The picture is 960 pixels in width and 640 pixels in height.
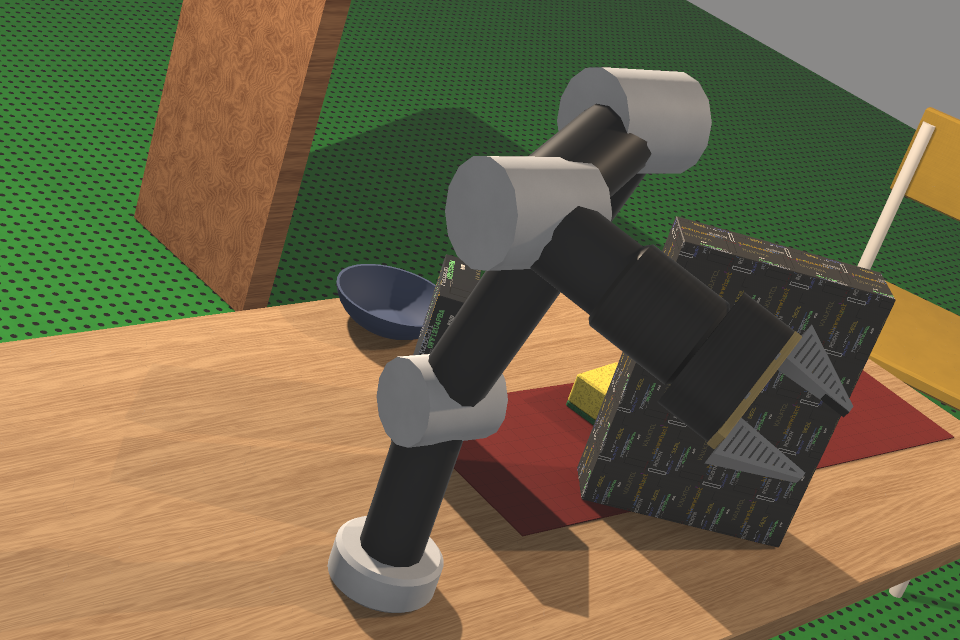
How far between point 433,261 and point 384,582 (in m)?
2.793

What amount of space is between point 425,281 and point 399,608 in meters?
0.547

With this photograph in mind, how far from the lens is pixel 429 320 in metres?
1.502

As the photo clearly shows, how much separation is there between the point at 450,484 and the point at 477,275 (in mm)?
198

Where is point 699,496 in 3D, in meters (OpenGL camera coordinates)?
(0.210, -0.169, -1.559)

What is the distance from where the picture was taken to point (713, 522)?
1.574 m

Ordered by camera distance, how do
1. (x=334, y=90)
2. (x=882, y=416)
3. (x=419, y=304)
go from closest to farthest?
1. (x=419, y=304)
2. (x=882, y=416)
3. (x=334, y=90)

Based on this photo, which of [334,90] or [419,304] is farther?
[334,90]

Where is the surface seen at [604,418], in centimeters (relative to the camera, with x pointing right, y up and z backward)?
(11.8, -9.4, -155.0)

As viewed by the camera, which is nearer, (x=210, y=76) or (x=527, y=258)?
(x=527, y=258)

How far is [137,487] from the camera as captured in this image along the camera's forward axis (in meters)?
1.366

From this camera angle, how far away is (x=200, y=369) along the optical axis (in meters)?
1.560

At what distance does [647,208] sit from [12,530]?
12.165 ft

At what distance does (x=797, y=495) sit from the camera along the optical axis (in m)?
1.561

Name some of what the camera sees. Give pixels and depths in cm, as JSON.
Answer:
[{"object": "bowl", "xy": [385, 299], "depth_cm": 178.6}]

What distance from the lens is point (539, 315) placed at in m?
1.186

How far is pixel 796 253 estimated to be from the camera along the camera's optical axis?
4.894 ft

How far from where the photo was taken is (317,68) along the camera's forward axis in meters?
3.289
